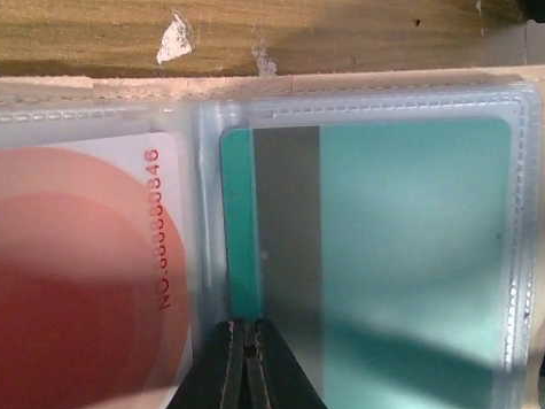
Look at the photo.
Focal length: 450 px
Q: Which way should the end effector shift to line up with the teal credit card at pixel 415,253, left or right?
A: right
